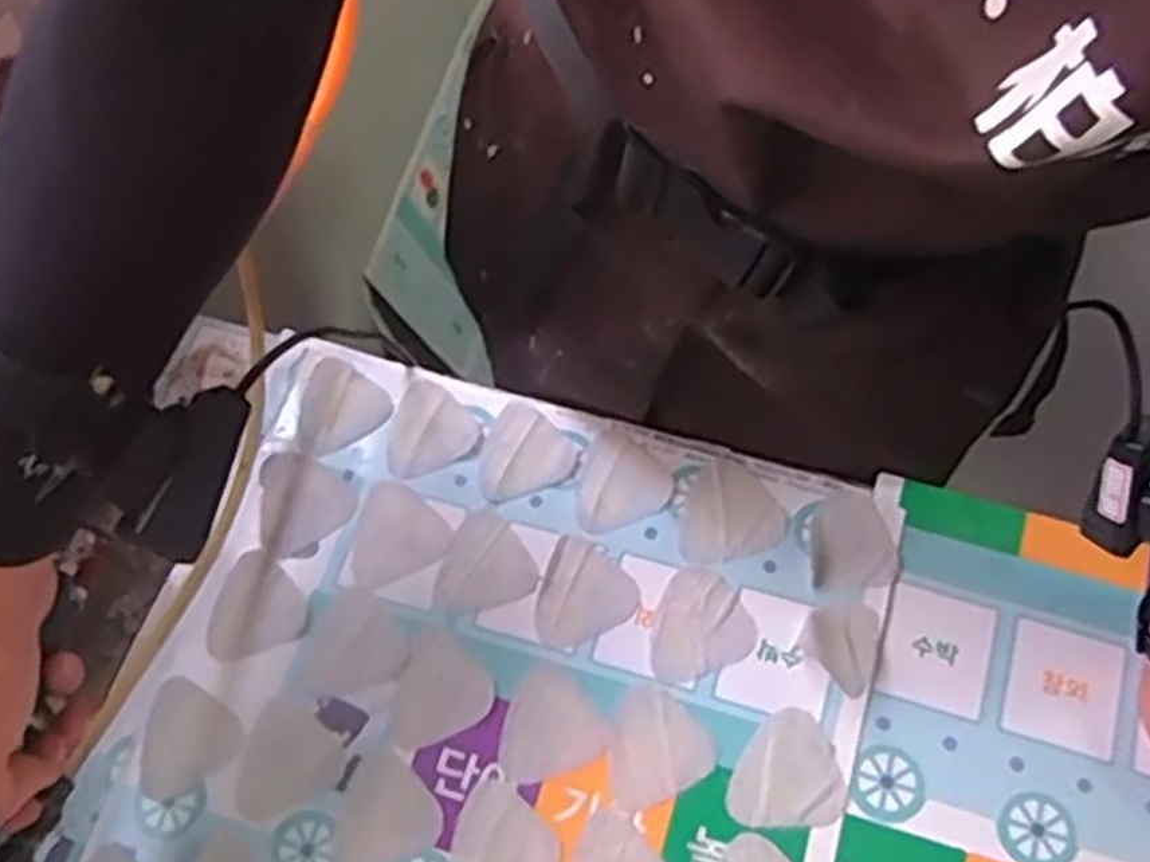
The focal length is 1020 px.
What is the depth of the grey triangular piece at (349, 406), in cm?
62.2
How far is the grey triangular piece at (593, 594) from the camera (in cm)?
57.9
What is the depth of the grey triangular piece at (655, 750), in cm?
54.8
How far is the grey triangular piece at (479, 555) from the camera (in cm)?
58.8
